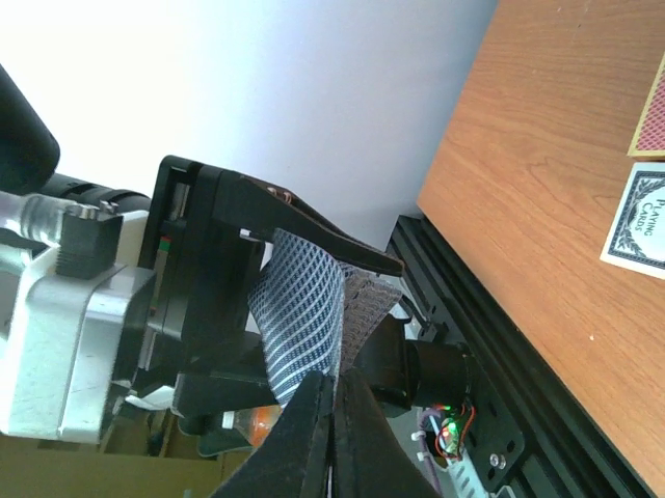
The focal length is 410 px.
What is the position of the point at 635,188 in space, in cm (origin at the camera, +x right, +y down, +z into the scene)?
(18.5, -3.7, 24.6)

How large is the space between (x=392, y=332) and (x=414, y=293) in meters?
0.20

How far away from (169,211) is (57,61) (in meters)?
0.47

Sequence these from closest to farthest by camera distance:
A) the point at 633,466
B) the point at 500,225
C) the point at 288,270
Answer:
the point at 288,270
the point at 633,466
the point at 500,225

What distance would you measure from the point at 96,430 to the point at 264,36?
20.05 inches

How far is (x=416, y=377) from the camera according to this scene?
1.211 ft

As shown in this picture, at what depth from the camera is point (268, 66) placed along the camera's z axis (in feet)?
1.72

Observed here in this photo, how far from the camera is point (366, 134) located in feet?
1.90

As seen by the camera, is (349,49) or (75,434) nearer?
(75,434)

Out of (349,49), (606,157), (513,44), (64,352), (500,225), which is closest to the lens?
(64,352)

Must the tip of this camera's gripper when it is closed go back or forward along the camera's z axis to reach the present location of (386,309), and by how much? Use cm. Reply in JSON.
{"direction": "forward", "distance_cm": 2.2}

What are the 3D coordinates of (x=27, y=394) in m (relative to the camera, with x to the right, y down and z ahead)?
(-0.075, 0.036, 0.099)

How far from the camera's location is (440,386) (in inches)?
14.63

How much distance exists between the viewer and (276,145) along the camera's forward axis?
57.2 cm

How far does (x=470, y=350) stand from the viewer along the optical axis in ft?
1.30

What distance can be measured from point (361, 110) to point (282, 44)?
133 millimetres

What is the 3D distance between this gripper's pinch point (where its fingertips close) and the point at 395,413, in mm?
298

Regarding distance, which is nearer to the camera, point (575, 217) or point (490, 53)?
point (575, 217)

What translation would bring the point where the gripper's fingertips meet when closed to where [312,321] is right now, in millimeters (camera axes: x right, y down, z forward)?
(-8, -11, 33)

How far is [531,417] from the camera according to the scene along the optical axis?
318mm

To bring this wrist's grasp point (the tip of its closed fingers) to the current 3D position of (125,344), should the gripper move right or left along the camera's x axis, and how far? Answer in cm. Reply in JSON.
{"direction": "left", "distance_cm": 5.7}

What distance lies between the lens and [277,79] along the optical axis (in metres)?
0.53

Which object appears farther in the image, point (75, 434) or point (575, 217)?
point (575, 217)

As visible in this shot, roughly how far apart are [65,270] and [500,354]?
1.214ft

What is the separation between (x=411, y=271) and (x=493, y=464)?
0.917ft

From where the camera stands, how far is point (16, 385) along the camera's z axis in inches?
3.87

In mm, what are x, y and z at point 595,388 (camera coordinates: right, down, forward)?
(174, 93, 266)
